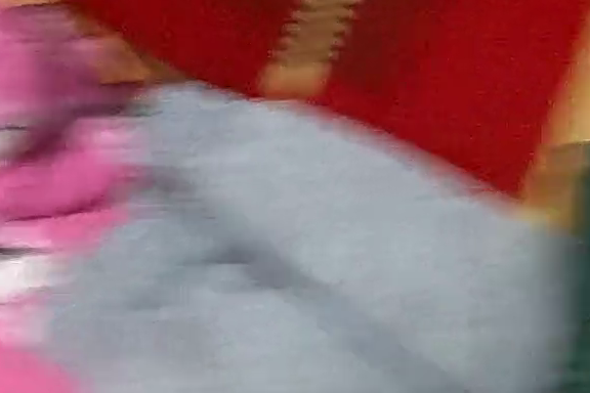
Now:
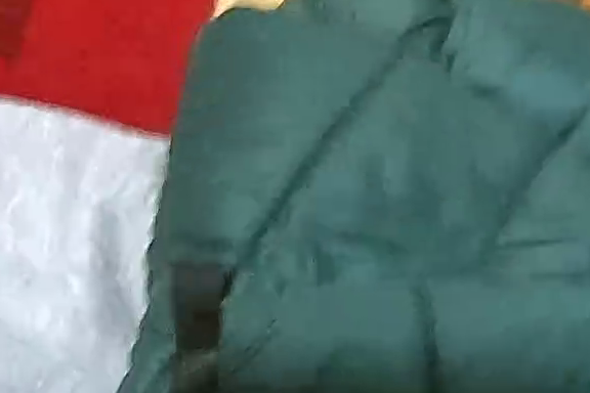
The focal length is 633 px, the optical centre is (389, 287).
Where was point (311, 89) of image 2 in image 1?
out of view
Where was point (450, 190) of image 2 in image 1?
out of view
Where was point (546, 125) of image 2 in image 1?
out of view
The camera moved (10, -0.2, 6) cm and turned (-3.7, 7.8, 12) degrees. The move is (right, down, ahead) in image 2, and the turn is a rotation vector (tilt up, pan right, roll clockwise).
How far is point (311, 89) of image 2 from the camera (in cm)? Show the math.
In image 1: out of view, so can't triangulate
Estimated depth ≈ 16.2 cm
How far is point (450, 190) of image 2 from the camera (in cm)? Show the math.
In image 1: out of view, so can't triangulate
Estimated depth ≈ 15.9 cm
